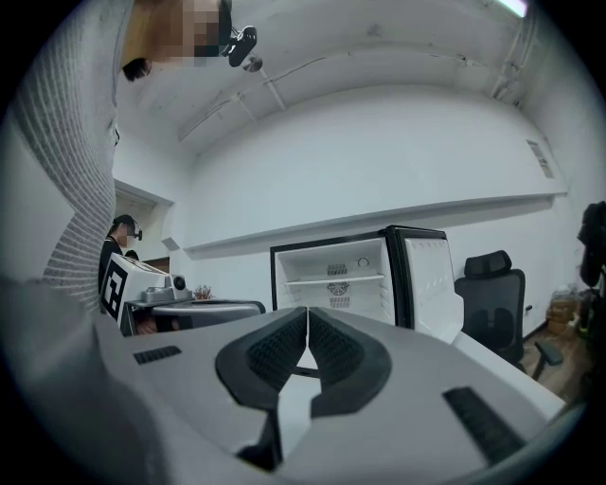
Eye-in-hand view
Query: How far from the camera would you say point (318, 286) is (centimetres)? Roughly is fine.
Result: 64
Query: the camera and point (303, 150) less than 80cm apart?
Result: No.
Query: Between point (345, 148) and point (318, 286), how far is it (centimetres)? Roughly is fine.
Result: 115
